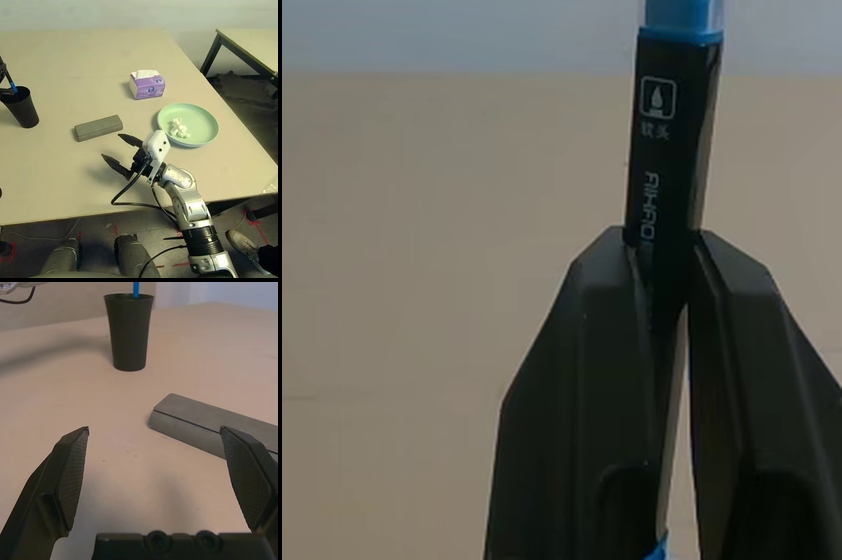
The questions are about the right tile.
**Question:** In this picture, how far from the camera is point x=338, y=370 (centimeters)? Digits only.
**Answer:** 43.0

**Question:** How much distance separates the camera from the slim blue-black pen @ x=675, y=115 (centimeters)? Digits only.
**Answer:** 10.7

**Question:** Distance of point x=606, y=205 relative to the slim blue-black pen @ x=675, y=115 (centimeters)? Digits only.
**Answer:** 51.8

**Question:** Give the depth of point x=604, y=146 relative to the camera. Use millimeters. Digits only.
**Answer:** 747

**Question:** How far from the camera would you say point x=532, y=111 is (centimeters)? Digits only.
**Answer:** 82.3

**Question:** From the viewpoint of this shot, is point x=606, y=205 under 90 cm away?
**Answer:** yep

